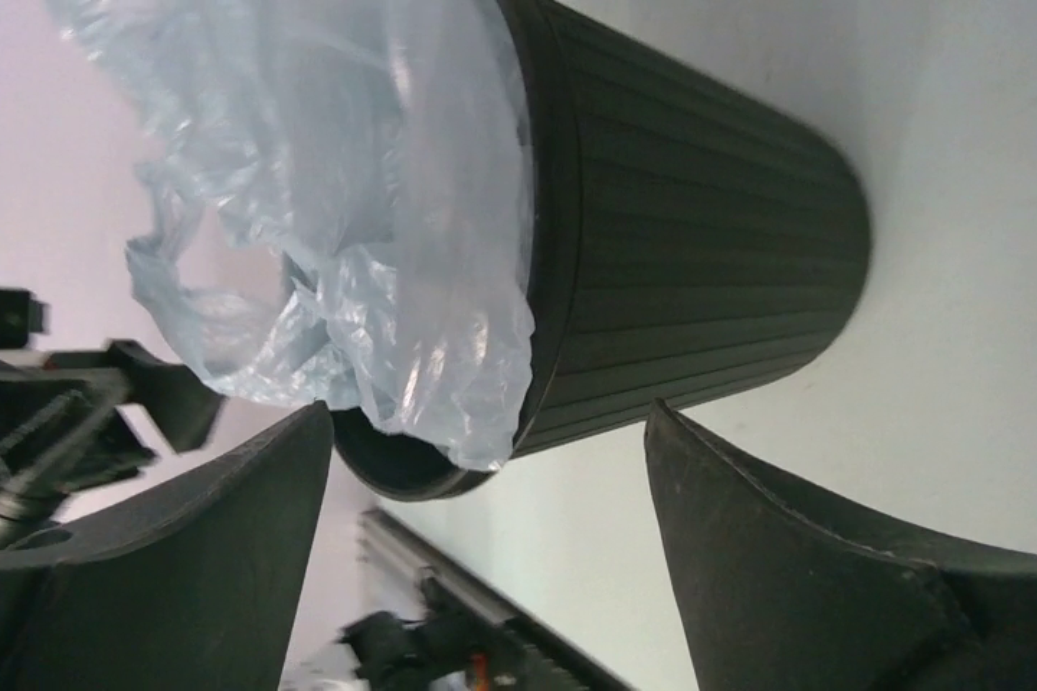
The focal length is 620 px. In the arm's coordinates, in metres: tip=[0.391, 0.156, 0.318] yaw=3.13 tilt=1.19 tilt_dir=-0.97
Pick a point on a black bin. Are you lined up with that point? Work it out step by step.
Black bin: at (702, 259)
Going straight down, the gripper lands at: (956, 369)
Error right in the image: about -0.029 m
Error up in the image: about 0.049 m
Image right, in the arm's axes = (cos(yaw), sin(yaw)) = (cos(3.13), sin(3.13)) = (-1.000, 0.012)
Image up, in the arm's axes = (-sin(yaw), cos(yaw)) = (-0.012, -1.000)
Move = error right * image right + error up * image up = -0.029 * (-1.000, 0.012) + 0.049 * (-0.012, -1.000) = (0.028, -0.049) m
New position = tip + move = (0.391, 0.156) + (0.028, -0.049) = (0.419, 0.107) m
Length of the move = sqrt(0.028^2 + (-0.049)^2) = 0.056 m
Lined up (within 0.02 m)? 0.056 >= 0.02, so no
